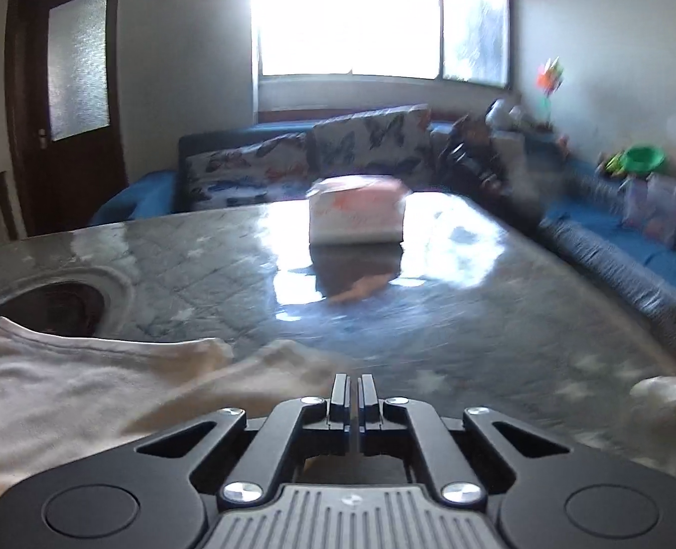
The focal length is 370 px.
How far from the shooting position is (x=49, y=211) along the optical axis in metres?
1.934

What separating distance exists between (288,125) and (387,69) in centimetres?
118.6

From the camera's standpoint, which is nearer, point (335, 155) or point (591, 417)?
point (591, 417)

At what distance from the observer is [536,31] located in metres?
2.129

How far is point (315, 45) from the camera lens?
2.350 metres

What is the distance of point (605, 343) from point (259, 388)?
0.268 meters

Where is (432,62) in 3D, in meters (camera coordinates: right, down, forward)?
(0.717, -1.665, 2.518)

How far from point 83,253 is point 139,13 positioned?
186.4cm

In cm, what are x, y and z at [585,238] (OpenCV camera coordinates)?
(103.7, -16.7, 131.4)

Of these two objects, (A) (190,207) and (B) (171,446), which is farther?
(A) (190,207)

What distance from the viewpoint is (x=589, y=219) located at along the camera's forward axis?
5.015ft

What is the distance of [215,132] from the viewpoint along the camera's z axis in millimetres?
1773

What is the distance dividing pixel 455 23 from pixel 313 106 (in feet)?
4.522

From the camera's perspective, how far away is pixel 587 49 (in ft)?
5.606

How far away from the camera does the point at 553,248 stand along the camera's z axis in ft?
4.712

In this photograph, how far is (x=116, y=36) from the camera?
1.475m

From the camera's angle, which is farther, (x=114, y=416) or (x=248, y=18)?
(x=248, y=18)

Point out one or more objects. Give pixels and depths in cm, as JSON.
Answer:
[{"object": "garment", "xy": [76, 388], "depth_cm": 20.6}]
